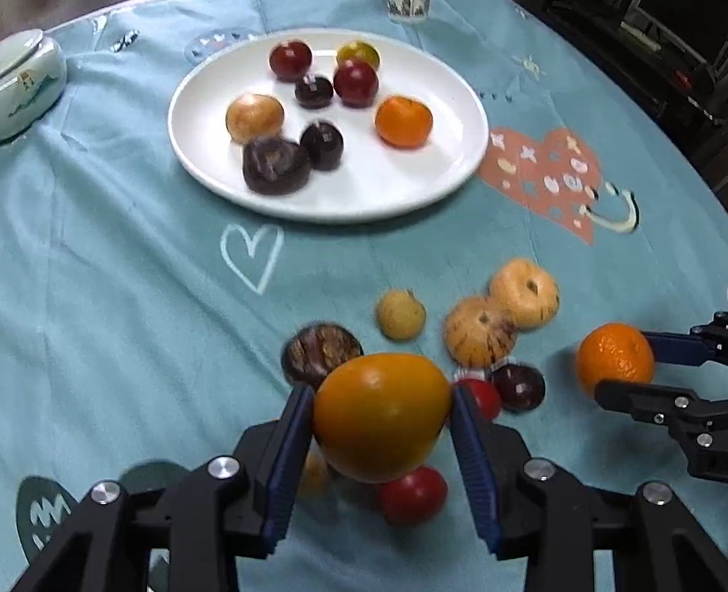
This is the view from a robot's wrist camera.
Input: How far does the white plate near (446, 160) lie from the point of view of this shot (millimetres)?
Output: 301
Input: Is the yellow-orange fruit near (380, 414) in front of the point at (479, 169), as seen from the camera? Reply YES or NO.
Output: YES
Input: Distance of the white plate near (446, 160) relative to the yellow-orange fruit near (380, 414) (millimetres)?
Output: 249
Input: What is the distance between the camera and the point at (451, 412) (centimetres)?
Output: 11.1
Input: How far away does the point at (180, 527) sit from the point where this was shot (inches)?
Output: 2.2
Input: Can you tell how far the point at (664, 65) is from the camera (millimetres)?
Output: 736
